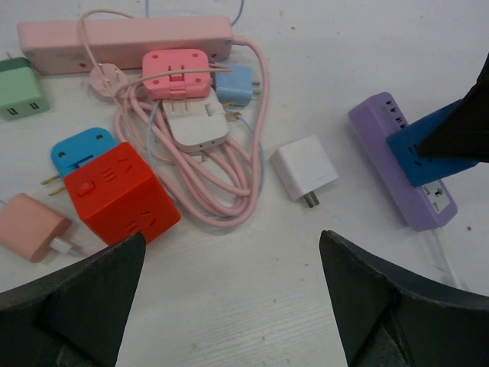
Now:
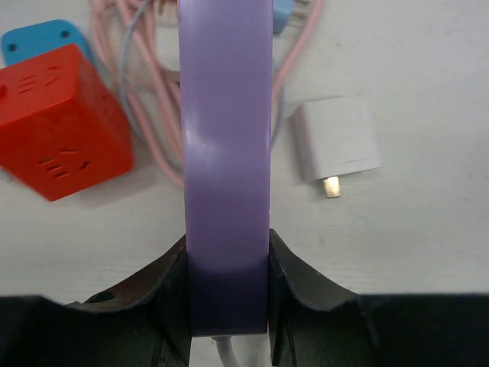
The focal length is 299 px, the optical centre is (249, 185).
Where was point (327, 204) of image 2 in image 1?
[311, 212]
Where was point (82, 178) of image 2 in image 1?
[150, 233]
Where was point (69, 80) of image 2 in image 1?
[141, 165]
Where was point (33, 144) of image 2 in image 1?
[125, 213]
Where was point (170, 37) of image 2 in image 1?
[179, 124]
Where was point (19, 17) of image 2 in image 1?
[57, 132]
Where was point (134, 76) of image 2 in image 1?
[153, 155]
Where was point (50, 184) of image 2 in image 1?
hidden
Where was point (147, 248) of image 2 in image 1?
[196, 279]
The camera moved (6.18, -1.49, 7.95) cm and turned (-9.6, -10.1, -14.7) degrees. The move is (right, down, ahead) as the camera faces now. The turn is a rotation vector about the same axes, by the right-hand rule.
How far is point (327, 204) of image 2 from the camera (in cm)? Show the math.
Same point in image 1: (311, 212)
Lens distortion: small
Corrected for the turn = (311, 212) rotated by (9.6, 10.1, 14.7) degrees = (365, 185)
Parallax in x = 365 − 327 = 38 px
Pixels from centre = 365 − 249 = 116 px
Depth = (focal length × move right − pixels from centre × move ahead) / parallax = (299 × 6.18 − 116 × 7.95) / 38 = (1847.82 − 922.2) / 38 = 925.62 / 38 = 24.4 cm
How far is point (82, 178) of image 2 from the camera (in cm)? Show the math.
Same point in image 1: (150, 233)
Lens distortion: small
Corrected for the turn = (150, 233) rotated by (9.6, 10.1, 14.7) degrees = (204, 163)
Parallax in x = 204 − 82 = 122 px
Pixels from centre = 204 − 249 = -45 px
Depth = (focal length × move right − pixels from centre × move ahead) / parallax = (299 × 6.18 − (-45) × 7.95) / 122 = (1847.82 − (-357.75)) / 122 = 2205.57 / 122 = 18.1 cm
